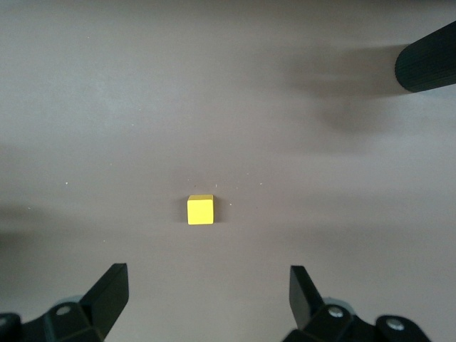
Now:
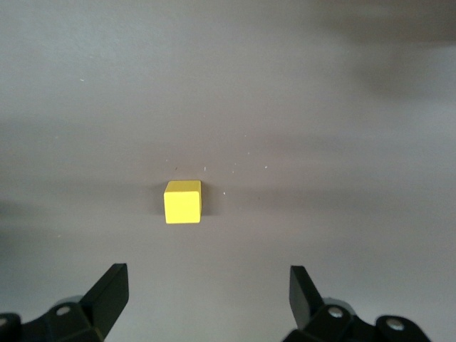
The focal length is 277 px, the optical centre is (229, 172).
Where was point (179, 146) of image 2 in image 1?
[197, 169]
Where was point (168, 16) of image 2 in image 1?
[192, 82]
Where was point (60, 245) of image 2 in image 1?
[104, 248]
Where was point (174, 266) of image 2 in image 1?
[191, 266]
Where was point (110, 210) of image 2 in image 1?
[145, 219]
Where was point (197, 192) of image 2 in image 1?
[211, 200]
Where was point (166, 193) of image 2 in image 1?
[189, 201]
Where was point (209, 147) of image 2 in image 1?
[219, 169]
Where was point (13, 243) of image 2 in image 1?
[68, 246]
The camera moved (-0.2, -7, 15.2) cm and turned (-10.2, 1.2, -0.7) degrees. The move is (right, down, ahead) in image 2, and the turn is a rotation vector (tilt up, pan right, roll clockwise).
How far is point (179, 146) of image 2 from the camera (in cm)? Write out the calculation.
Same point in image 1: (197, 169)
Lens distortion: small
Without the rotation = (197, 169) rotated by (10.2, -1.2, 0.7) degrees = (191, 119)
Disparity in y = 119 - 146 = -27 px
Pixels from centre = 119 - 172 = -53 px
Depth = (focal length * move down - pixels from centre * move ahead) / disparity = (277 * (-7) - (-53) * 15.2) / (-27) = (-1939 - (-805.6)) / (-27) = -1133.4 / (-27) = 42.0 cm
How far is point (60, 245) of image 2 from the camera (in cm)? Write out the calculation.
Same point in image 1: (104, 248)
Lens distortion: small
Without the rotation = (104, 248) rotated by (10.2, -1.2, 0.7) degrees = (100, 196)
Disparity in y = 196 - 245 = -49 px
Pixels from centre = 196 - 172 = 24 px
Depth = (focal length * move down - pixels from centre * move ahead) / disparity = (277 * (-7) - 24 * 15.2) / (-49) = (-1939 - 364.8) / (-49) = -2303.8 / (-49) = 47.0 cm
